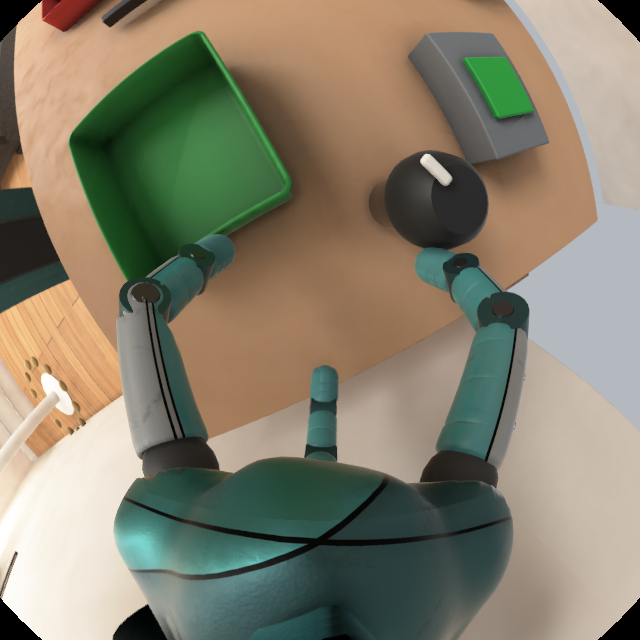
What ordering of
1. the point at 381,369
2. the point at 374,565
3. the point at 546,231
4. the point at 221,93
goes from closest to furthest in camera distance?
the point at 374,565 < the point at 221,93 < the point at 546,231 < the point at 381,369

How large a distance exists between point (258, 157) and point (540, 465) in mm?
316

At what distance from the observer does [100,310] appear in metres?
0.183

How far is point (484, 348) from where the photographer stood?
0.061m

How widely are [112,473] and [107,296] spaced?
61.4 centimetres

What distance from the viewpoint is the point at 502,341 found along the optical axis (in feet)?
0.192

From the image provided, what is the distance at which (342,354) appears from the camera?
0.718 feet

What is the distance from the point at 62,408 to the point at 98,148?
7.278 ft

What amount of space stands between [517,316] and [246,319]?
0.182 metres

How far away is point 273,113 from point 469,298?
0.175 metres

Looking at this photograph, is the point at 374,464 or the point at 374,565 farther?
the point at 374,464

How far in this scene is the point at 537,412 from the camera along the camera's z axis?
0.531ft

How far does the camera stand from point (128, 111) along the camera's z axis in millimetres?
107

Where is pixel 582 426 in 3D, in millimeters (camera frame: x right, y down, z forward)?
(222, 90, 119)

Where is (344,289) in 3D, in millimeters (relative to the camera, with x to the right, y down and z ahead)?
(19, -24, 196)

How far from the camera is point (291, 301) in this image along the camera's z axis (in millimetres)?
197

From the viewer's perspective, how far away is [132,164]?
0.136m

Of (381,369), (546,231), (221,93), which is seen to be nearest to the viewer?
(221,93)

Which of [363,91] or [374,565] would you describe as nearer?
[374,565]

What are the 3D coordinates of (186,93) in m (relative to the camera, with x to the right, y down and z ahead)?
(-0.101, -0.171, 0.120)

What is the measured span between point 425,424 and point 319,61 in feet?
1.110

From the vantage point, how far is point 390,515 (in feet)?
0.076

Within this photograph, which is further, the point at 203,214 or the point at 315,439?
the point at 203,214
